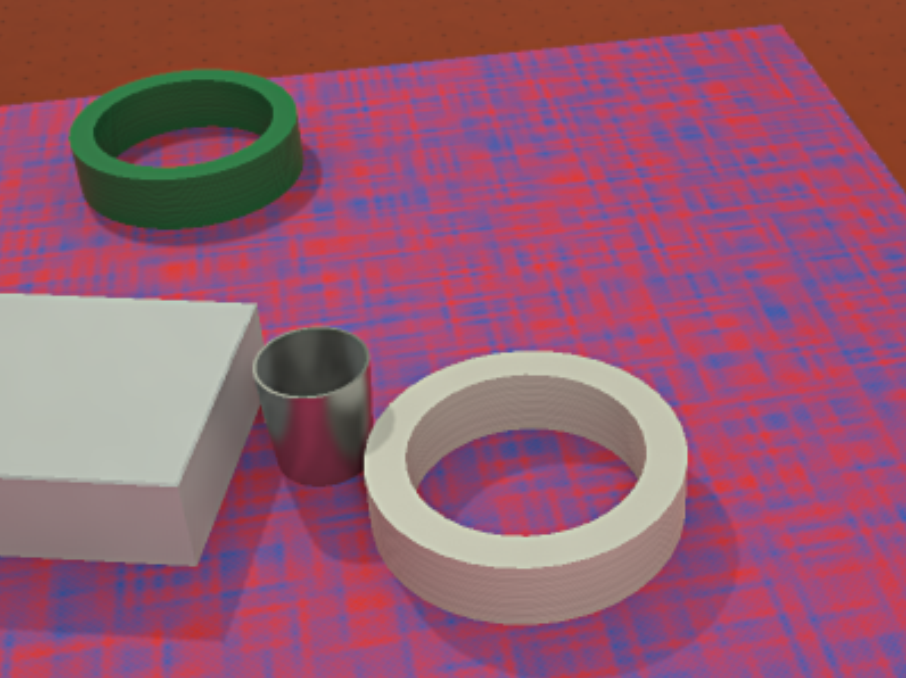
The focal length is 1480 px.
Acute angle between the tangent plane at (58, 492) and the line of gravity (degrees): 1°
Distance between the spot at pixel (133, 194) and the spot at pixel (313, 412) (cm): 18.8 cm
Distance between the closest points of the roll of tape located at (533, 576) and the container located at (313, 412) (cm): 0.5 cm
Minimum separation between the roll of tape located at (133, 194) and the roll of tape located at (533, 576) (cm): 16.3 cm
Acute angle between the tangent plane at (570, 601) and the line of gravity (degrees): 0°
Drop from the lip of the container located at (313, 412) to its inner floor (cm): 3.5 cm
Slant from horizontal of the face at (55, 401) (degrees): 0°
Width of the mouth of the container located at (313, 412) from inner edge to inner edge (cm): 3.5 cm
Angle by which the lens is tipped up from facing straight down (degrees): 53°
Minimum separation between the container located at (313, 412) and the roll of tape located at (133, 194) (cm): 13.9 cm
